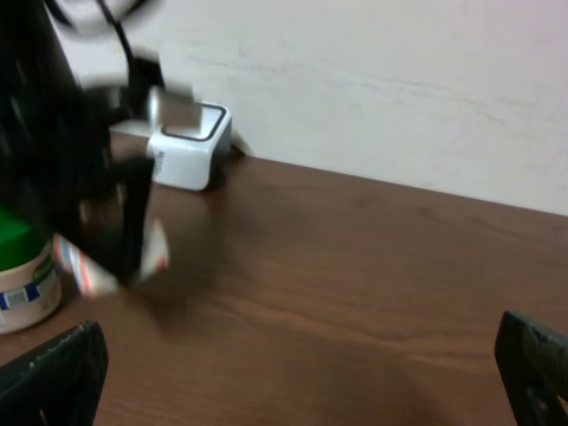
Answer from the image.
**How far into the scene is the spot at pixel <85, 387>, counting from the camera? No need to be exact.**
87 mm

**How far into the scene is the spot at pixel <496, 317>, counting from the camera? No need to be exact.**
355 mm

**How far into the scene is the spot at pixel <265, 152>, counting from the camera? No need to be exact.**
629 mm

